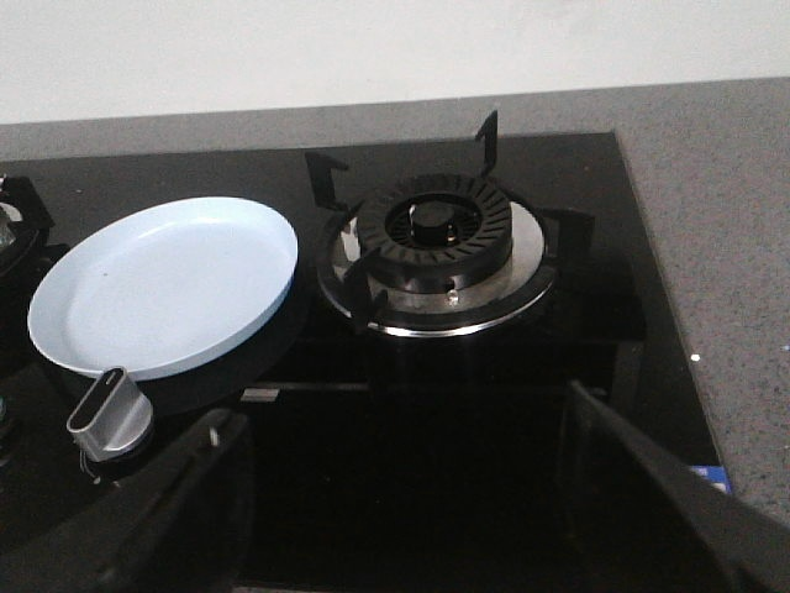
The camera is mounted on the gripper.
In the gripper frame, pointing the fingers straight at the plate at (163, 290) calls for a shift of 17 cm to the left and 9 cm down.
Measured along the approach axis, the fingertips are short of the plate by 31 cm.
